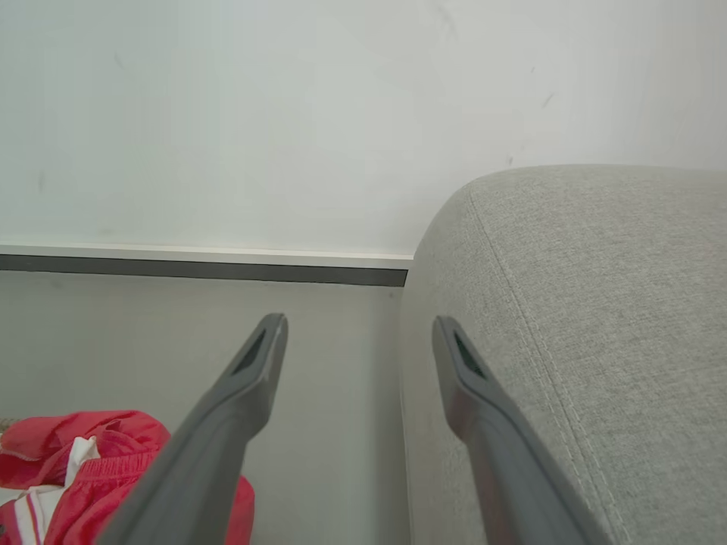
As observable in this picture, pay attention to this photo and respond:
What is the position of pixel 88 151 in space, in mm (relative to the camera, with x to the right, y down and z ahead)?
(-430, -190, 576)

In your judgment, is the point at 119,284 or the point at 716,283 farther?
the point at 119,284

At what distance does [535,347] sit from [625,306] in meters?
0.049

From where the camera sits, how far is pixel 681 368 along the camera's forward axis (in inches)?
5.89

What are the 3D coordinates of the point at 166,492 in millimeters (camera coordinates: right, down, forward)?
(-32, 36, 56)

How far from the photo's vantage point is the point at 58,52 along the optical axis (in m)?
0.496

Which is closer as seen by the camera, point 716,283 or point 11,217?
point 716,283

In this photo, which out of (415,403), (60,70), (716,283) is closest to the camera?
(716,283)

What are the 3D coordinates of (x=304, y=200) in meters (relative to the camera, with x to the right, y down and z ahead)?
(-0.098, -0.118, 0.621)

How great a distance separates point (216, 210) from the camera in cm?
63.3

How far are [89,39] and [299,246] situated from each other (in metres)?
0.403

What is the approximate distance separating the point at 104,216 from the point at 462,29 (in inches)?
25.05

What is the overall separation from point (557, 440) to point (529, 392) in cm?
2.7

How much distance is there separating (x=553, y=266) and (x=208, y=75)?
510 millimetres

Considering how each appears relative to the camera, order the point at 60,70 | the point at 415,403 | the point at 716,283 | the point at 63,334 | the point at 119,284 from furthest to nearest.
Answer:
the point at 119,284 → the point at 63,334 → the point at 60,70 → the point at 415,403 → the point at 716,283

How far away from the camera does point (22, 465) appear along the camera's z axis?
11.88 inches

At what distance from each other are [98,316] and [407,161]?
0.588 m

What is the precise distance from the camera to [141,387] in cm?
52.6

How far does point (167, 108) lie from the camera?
1.771 feet

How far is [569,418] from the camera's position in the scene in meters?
0.154

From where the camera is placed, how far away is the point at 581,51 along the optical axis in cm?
48.3

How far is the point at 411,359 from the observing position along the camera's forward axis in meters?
0.348

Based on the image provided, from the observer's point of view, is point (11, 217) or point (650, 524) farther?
point (11, 217)
